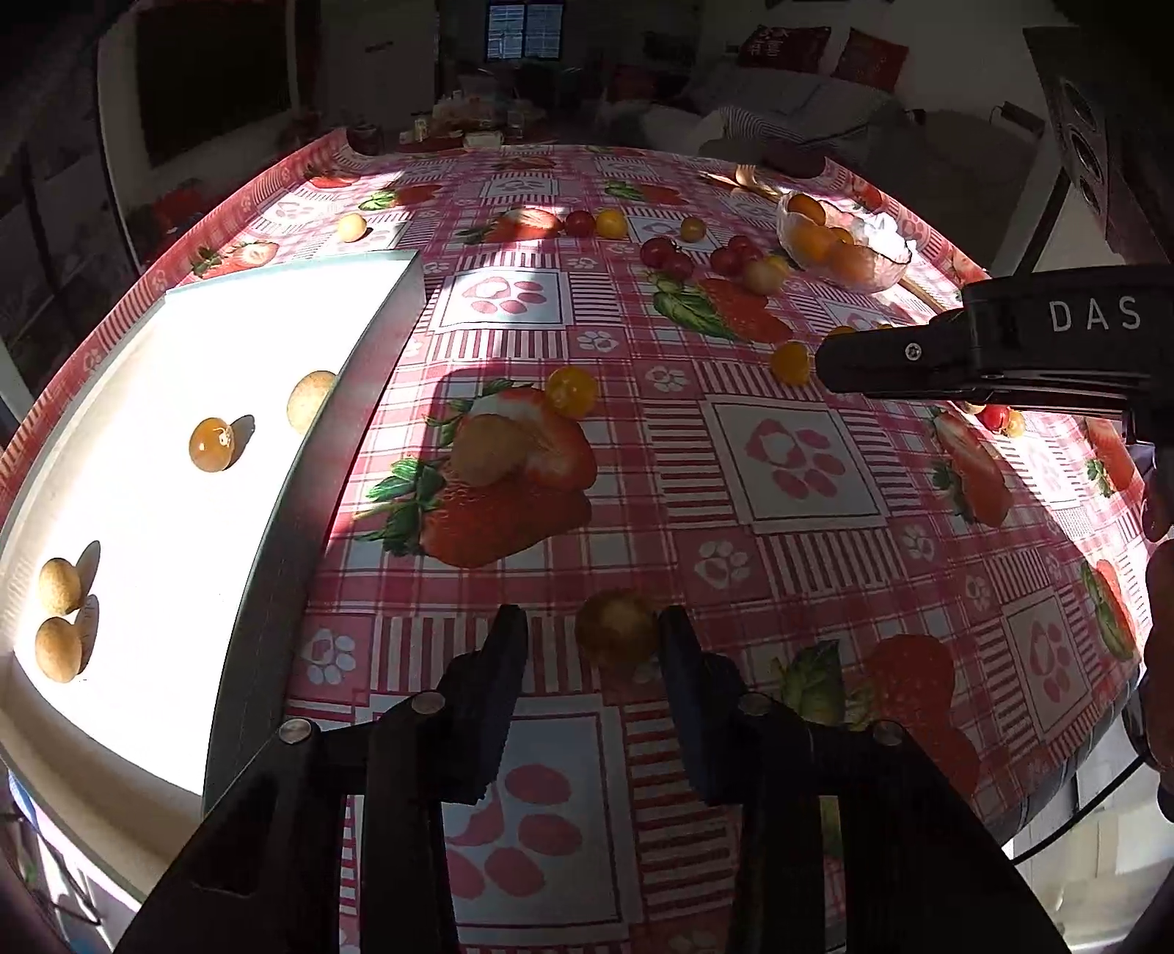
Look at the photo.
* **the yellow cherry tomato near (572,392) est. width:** 2.0 cm
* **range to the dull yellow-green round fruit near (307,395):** 14.5 cm
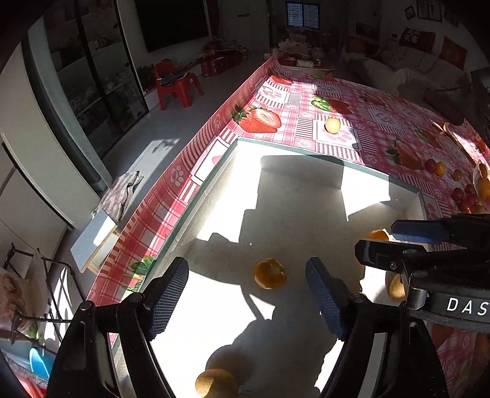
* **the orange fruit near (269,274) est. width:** 2.1 cm
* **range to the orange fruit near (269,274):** 12.0 cm
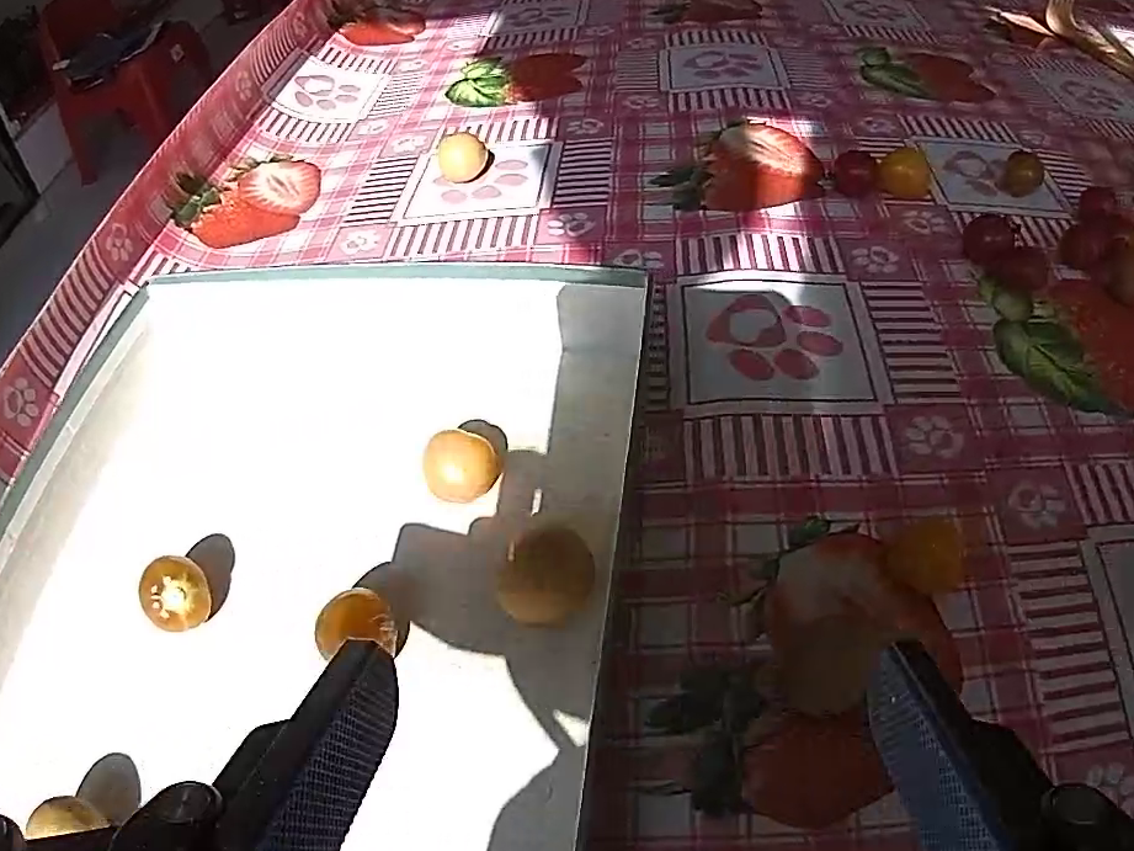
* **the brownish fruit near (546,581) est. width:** 2.2 cm
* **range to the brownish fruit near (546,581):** 18.6 cm
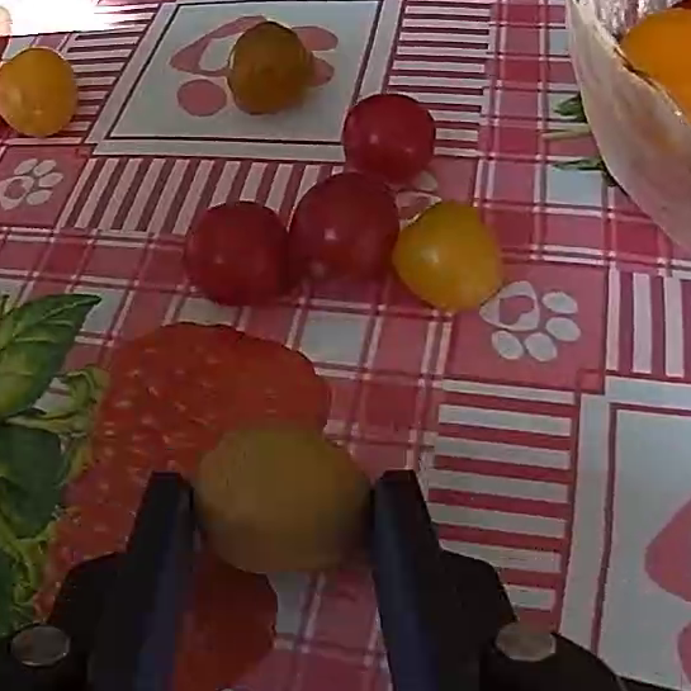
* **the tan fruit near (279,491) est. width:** 2.6 cm
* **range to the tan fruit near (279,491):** 11.1 cm
